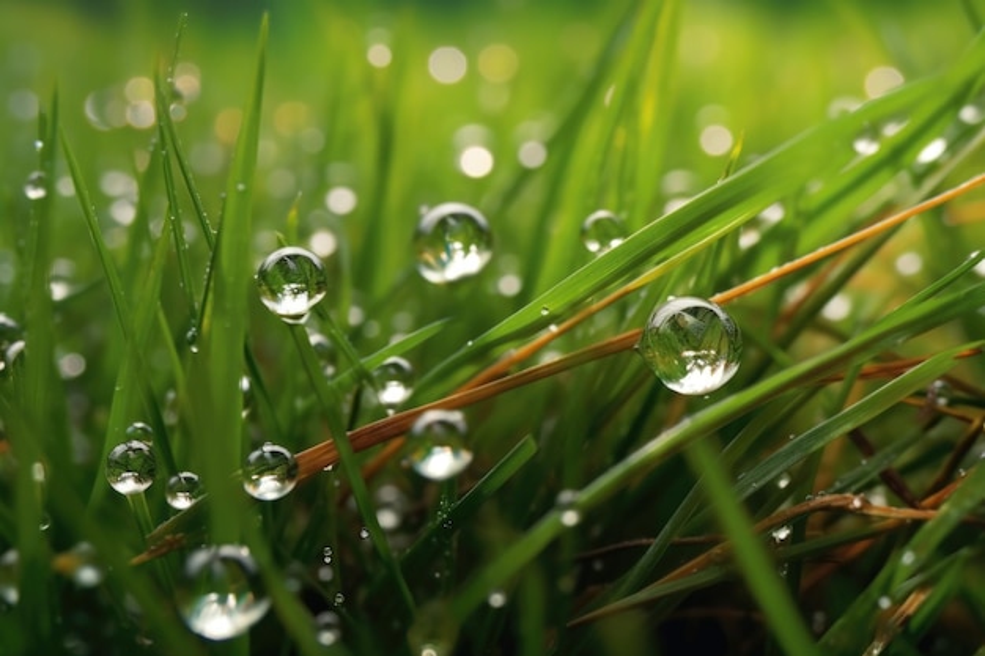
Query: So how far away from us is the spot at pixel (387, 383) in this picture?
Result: about 74 millimeters
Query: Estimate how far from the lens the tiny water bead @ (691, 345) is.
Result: about 67 millimeters
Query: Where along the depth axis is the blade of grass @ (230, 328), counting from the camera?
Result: about 62 millimeters
